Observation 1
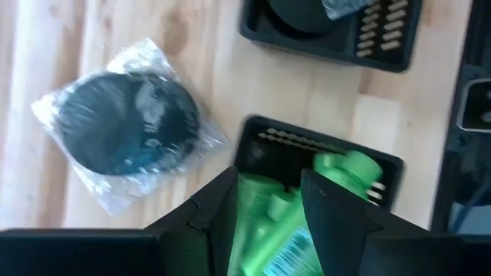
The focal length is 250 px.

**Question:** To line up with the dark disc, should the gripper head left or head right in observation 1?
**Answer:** Left.

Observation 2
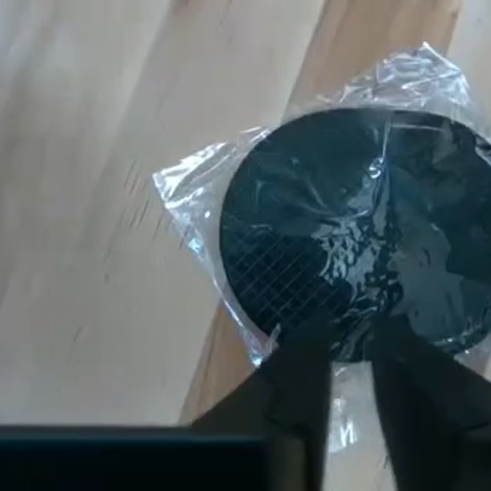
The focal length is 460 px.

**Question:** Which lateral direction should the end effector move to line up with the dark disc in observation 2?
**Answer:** Right.

